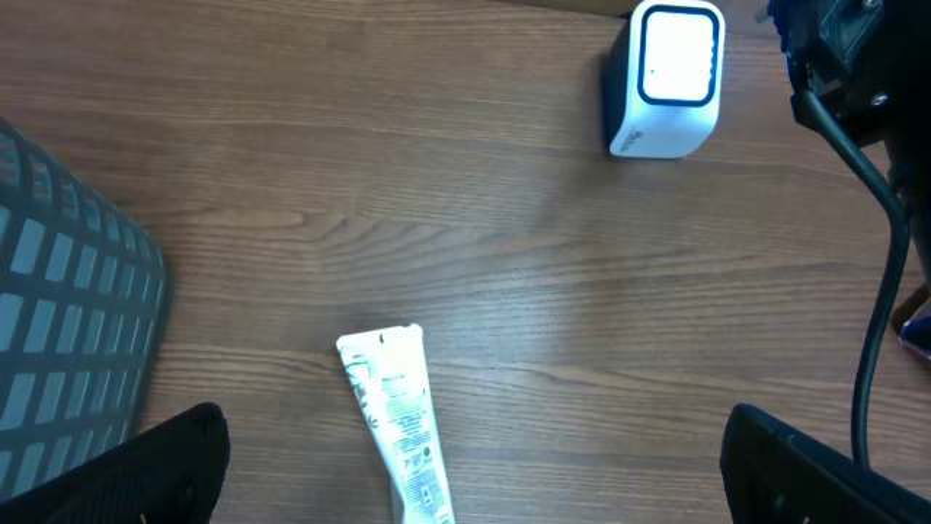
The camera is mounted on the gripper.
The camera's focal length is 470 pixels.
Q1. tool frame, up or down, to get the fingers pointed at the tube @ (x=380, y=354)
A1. down

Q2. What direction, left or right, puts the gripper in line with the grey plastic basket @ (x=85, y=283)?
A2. left

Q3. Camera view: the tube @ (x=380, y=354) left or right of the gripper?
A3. left

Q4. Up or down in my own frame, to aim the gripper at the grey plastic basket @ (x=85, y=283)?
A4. down

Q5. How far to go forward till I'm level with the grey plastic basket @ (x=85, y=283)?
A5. 16 cm

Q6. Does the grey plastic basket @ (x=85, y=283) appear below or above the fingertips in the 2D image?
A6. above

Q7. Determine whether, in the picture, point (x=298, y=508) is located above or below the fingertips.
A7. below

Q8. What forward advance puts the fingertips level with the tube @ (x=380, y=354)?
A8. 24 cm

